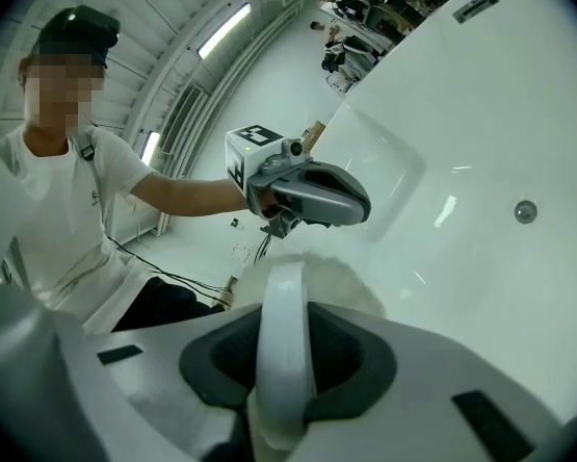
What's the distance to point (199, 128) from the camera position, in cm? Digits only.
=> 239
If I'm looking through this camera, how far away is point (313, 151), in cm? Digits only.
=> 74
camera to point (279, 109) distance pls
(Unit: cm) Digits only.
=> 259
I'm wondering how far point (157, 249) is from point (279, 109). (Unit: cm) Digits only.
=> 374
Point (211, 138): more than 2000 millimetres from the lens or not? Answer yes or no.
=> yes
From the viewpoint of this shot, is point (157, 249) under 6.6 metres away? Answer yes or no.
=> yes
